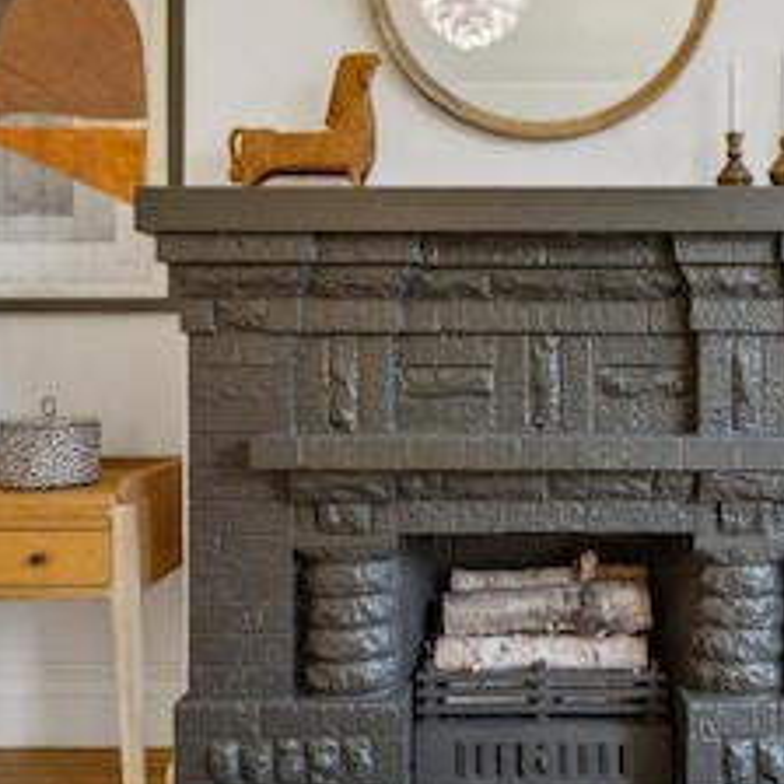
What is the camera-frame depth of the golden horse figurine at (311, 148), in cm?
229.9
